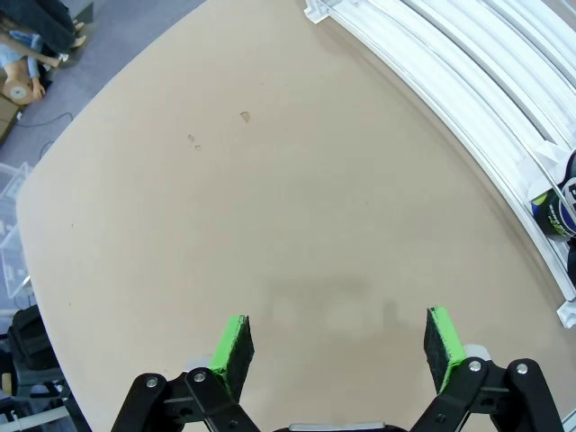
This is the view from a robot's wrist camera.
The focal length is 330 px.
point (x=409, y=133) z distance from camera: 25 cm.
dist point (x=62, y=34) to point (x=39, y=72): 46 cm.
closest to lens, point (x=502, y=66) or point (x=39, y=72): Point (x=502, y=66).
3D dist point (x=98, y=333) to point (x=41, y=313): 13 cm.
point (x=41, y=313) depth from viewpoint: 34 cm.
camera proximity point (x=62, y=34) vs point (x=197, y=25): Point (x=197, y=25).
